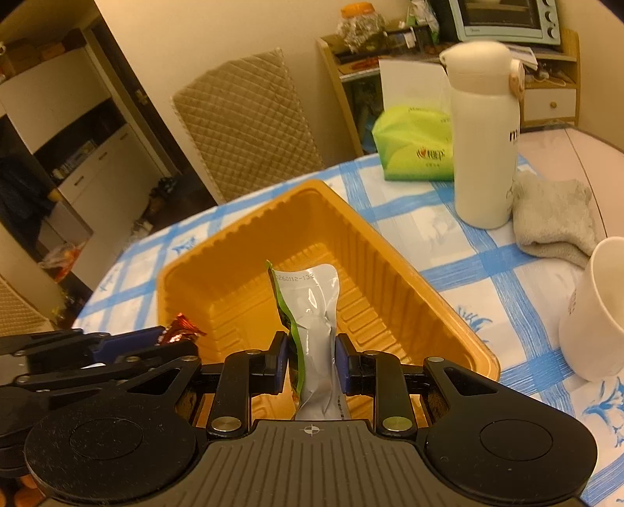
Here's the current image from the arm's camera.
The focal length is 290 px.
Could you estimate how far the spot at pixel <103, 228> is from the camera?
The depth is 1965 mm.

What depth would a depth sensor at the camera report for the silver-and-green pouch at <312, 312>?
The camera is 134 mm from the silver-and-green pouch at <312, 312>.

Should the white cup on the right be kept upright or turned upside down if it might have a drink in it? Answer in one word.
Upright

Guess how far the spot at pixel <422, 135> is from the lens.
315 mm.

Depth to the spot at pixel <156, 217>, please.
About 2502 mm from the camera.

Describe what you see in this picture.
A black gripper holds a shiny packet over a yellow-orange plastic container on a table with a blue-and-white checked cloth, with a bottle, a cup and other household items nearby.

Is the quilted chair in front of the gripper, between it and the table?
No, the quilted chair is on the far side of the table.

